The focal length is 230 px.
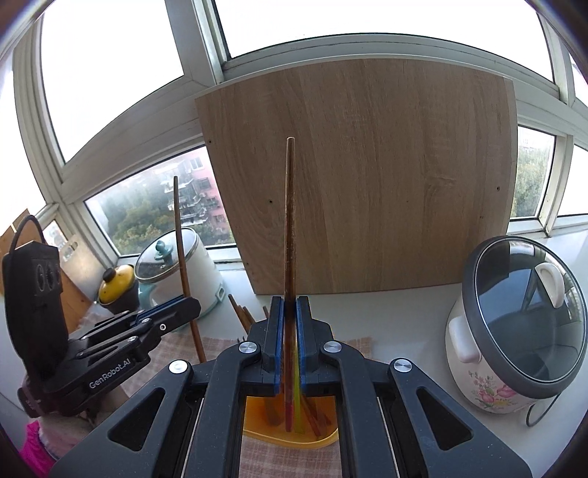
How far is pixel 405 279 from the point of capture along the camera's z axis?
396 mm

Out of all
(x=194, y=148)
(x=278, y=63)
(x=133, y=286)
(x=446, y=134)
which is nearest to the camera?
(x=446, y=134)

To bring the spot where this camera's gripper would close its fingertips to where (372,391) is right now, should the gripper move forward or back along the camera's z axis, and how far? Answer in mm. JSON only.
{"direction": "back", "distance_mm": 75}

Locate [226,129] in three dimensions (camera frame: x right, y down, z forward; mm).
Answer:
(-100, -179, 312)

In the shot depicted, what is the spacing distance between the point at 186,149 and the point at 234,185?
172mm

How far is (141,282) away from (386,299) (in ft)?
1.59

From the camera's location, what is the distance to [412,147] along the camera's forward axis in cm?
27.3

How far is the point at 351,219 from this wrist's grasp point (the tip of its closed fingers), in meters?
0.26

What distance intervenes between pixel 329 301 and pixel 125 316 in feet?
1.19

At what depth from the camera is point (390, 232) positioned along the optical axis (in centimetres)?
35.2

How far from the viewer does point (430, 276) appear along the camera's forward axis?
38.0 cm

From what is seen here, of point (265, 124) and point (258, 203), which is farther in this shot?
point (258, 203)

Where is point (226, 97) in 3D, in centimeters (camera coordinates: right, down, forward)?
(-9.6, -22.4, 28.3)

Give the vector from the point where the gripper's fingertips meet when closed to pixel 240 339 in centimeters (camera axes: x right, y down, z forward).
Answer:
(-9.7, 14.6, 27.3)

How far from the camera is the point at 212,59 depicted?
0.889ft

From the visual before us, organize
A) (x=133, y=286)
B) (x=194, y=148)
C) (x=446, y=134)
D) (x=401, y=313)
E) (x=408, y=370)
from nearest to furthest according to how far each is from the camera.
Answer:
(x=408, y=370)
(x=446, y=134)
(x=401, y=313)
(x=194, y=148)
(x=133, y=286)

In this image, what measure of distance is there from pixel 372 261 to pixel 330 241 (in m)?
0.09

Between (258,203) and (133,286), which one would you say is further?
(133,286)

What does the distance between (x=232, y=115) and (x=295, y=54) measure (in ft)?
0.52

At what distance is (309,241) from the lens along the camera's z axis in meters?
0.39

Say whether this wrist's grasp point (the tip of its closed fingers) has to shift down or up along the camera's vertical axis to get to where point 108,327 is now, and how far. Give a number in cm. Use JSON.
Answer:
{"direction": "down", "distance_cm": 3.3}

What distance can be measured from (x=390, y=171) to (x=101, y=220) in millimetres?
913

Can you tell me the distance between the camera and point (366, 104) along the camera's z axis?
257 millimetres

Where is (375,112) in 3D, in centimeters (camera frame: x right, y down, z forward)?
(11.9, -18.4, 26.0)

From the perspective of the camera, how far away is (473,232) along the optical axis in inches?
12.32

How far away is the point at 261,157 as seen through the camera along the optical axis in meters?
0.33

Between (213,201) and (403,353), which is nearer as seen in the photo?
(403,353)
